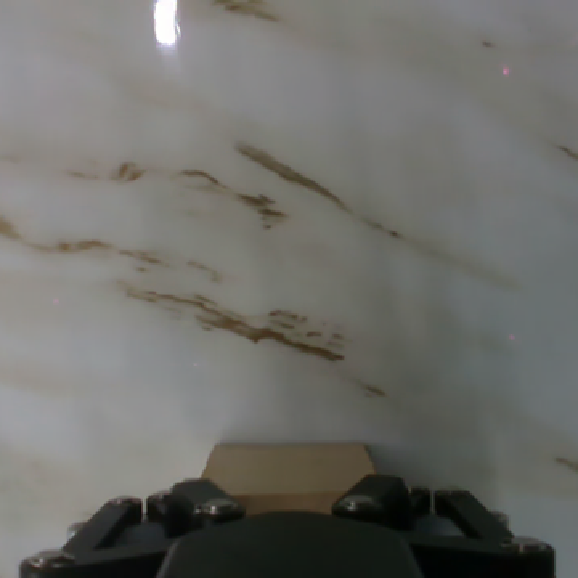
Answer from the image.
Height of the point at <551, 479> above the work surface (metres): 0.00
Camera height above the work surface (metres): 0.28
